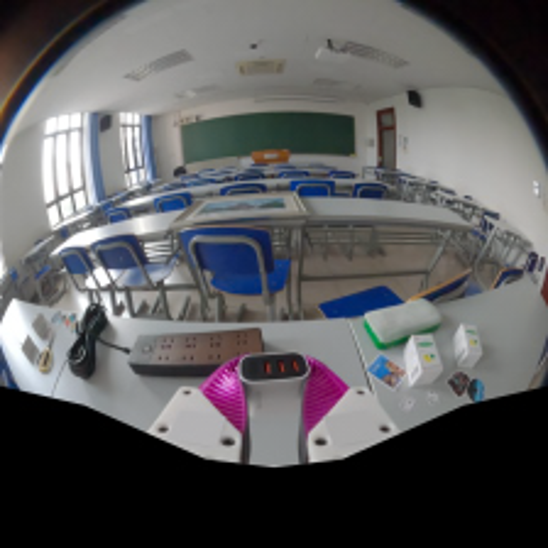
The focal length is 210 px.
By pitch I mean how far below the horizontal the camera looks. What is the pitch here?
33 degrees

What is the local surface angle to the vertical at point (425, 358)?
87 degrees

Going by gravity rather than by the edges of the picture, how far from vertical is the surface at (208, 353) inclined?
87 degrees

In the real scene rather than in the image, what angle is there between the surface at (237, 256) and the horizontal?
81 degrees

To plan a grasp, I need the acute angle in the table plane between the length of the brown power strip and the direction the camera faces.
83 degrees

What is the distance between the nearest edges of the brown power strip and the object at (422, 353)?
22.7 centimeters

